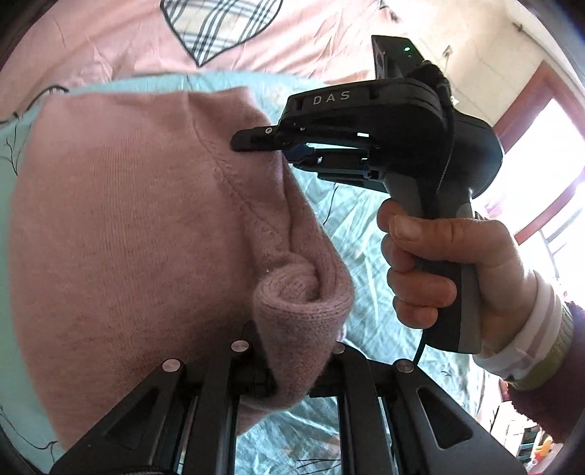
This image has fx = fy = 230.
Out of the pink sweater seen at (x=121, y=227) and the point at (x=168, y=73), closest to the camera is the pink sweater seen at (x=121, y=227).
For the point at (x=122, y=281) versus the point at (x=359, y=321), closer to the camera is the point at (x=122, y=281).
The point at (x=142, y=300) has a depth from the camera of 9.6 centimeters.
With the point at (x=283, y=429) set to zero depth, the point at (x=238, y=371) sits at -7.4 centimeters.
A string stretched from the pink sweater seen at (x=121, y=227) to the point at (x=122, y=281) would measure 3.0 centimeters.
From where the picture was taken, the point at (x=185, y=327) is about 10.2 centimeters away.
